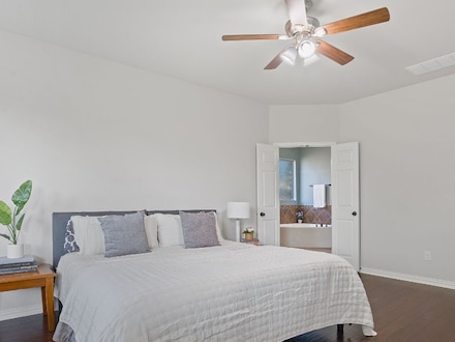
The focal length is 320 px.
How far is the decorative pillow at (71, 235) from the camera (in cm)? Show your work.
Endpoints: (71, 216), (77, 251)
Physical span ~ 37.4 cm
Apparent span = sqrt((77 - 71)**2 + (251 - 216)**2) = 36 px
Depth = focal length * physical span / apparent span = 320 * 37.4 / 36 = 332.4 cm
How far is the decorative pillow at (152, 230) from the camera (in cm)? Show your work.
Endpoints: (150, 215), (152, 249)
Physical span ~ 38.9 cm
Apparent span = sqrt((152 - 150)**2 + (249 - 215)**2) = 34 px
Depth = focal length * physical span / apparent span = 320 * 38.9 / 34 = 366.1 cm
